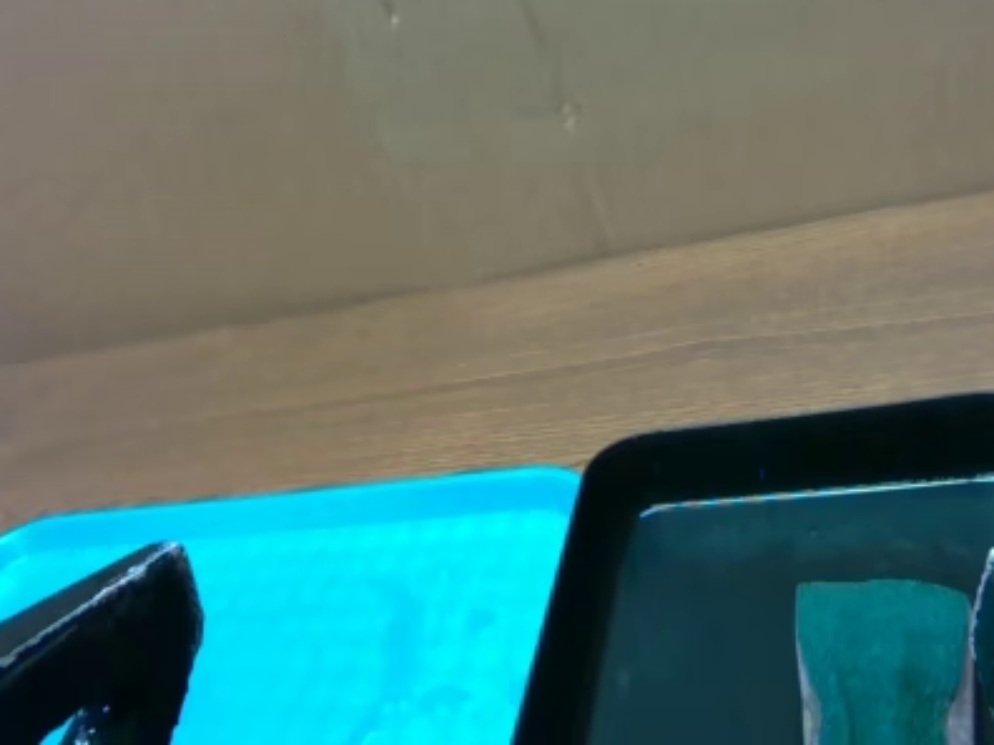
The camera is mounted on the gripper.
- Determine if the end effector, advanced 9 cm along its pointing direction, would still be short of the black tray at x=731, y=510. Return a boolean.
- true
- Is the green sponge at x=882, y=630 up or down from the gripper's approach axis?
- down
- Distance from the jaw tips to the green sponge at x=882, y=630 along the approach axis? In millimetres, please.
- approx. 116 mm
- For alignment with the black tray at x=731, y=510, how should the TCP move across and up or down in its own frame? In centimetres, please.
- 6.4 cm to the right; 16.6 cm down
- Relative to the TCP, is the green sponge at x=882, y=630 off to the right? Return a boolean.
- true
